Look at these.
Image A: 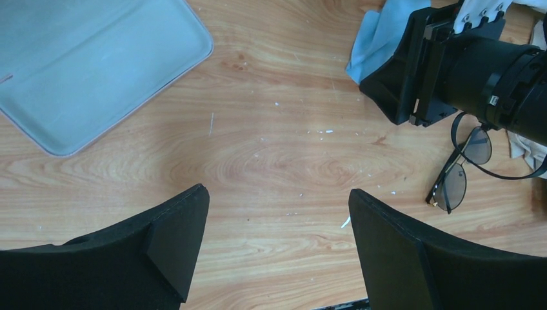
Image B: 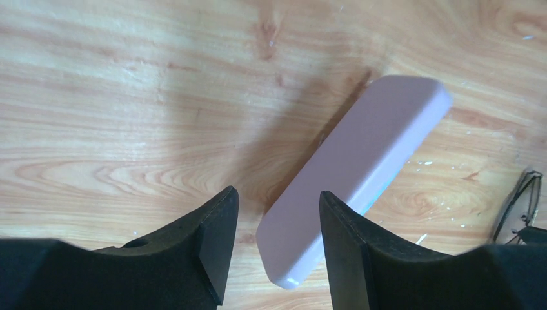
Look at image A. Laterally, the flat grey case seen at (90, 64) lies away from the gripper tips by 0.156 m to the left.
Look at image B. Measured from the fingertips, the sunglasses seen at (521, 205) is 0.403 m away.
